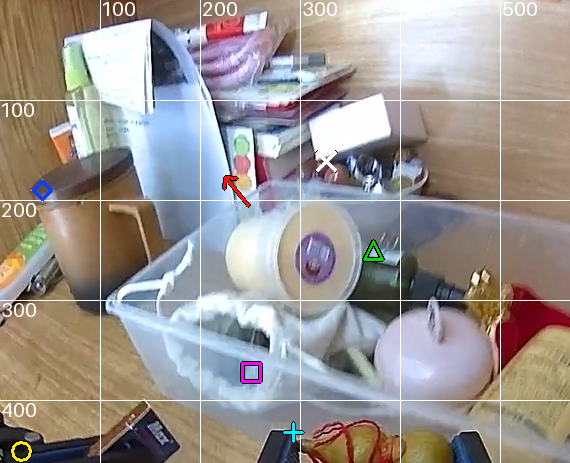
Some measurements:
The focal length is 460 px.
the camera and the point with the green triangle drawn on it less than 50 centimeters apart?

yes

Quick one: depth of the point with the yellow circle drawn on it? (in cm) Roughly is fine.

14

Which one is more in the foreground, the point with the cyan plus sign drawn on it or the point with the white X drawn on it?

point with the cyan plus sign drawn on it

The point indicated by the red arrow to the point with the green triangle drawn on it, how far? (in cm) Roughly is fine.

15

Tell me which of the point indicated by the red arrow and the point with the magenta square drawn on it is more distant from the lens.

point indicated by the red arrow

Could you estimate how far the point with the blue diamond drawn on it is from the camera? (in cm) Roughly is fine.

32

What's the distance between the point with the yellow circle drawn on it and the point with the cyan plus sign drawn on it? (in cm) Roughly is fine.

13

